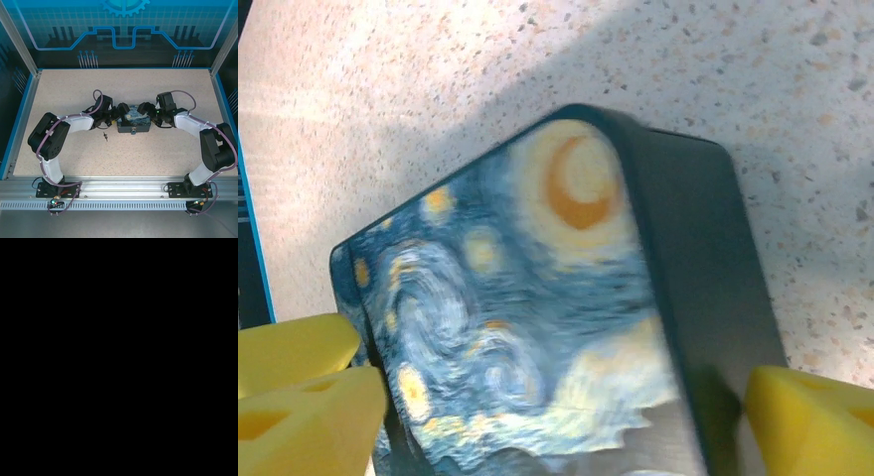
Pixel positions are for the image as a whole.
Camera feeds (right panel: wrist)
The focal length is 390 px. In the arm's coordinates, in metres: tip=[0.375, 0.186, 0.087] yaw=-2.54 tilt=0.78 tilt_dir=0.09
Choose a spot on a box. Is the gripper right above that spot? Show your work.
Box: pixel (536, 297)
Spot straight below the gripper: (563, 385)
Gap right in the image ≈ -0.008 m
Gap up in the image ≈ 0.020 m
Image right, in the arm's axes = (cos(yaw), sin(yaw)) = (cos(-2.54), sin(-2.54)) = (-0.824, -0.566)
Image up, in the arm's axes = (-sin(yaw), cos(yaw)) = (0.566, -0.824)
Move = gap right × image right + gap up × image up = -0.008 × (-0.824, -0.566) + 0.020 × (0.566, -0.824) = (0.018, -0.012) m
Target = tip + move = (0.375, 0.186) + (0.018, -0.012) = (0.393, 0.174) m
Distance to move = √(0.018² + (-0.012)²) = 0.022 m
Lined up (within 0.02 m)? 0.022 ≥ 0.02, so no
